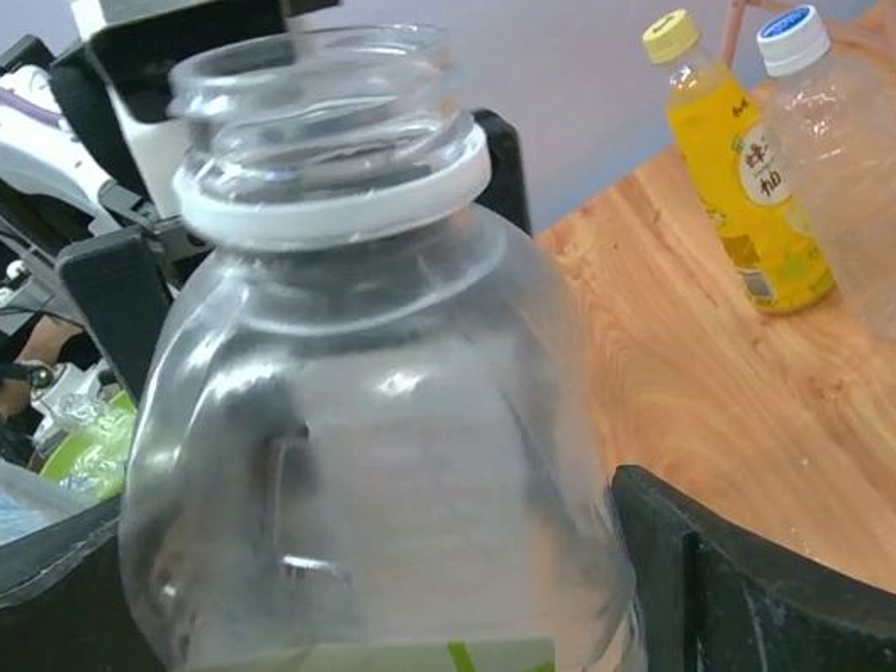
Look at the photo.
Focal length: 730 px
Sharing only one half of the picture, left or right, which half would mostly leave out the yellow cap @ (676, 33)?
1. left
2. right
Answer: 1
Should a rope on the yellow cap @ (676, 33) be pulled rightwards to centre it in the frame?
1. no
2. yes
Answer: 1
